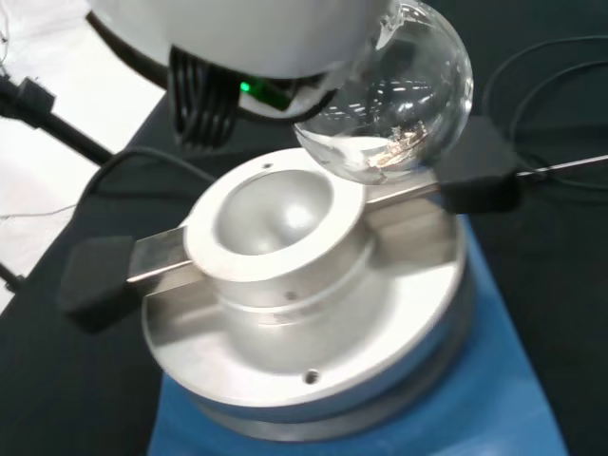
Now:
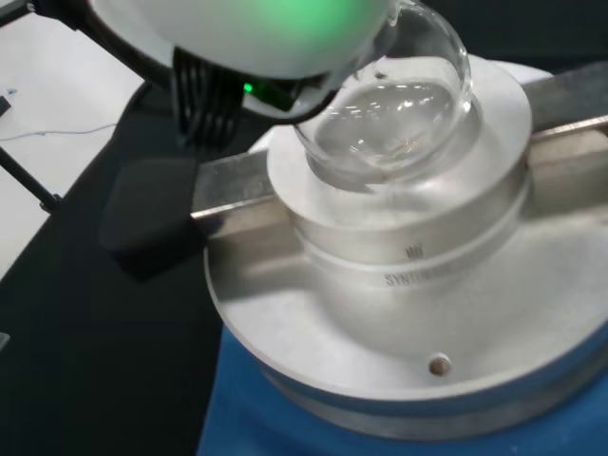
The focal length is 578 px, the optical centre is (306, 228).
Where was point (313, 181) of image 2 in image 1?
[219, 248]
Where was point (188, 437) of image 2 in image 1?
out of view
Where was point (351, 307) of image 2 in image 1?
[253, 341]
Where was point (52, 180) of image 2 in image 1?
[17, 263]
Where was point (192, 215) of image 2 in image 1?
[128, 280]
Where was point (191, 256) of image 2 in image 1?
[130, 313]
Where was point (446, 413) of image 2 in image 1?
[323, 414]
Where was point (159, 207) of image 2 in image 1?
[103, 276]
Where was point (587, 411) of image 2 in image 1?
[432, 407]
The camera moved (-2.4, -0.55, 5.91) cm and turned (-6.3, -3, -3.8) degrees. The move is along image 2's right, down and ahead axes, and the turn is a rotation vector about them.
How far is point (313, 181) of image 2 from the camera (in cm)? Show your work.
In image 1: (219, 248)
Lens distortion: small
Corrected for the turn = (219, 248) rotated by (6.3, 3, 3.8) degrees = (251, 180)
Disparity in x = 251 - 313 = -62 px
Pixels from centre = 251 - 306 = -55 px
Depth = (focal length · move right - pixels from centre · move ahead) / disparity = (578 · (-2.4) - (-55) · 5.91) / (-62) = (-1387.2 - (-325.05)) / (-62) = -1062.15 / (-62) = 17.1 cm
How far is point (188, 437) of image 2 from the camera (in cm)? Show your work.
In image 1: out of view, so can't triangulate
Depth by eye ≈ 24.4 cm
